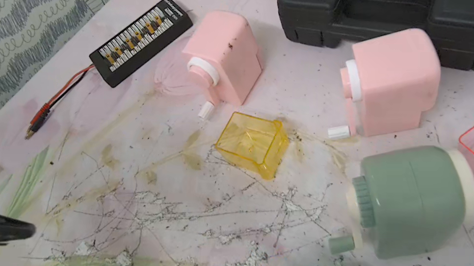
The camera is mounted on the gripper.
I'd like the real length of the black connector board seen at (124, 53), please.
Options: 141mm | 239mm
141mm
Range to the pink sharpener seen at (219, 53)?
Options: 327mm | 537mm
327mm
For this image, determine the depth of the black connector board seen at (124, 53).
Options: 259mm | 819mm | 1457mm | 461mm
461mm
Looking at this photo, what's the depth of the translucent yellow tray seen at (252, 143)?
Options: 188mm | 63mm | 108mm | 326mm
326mm
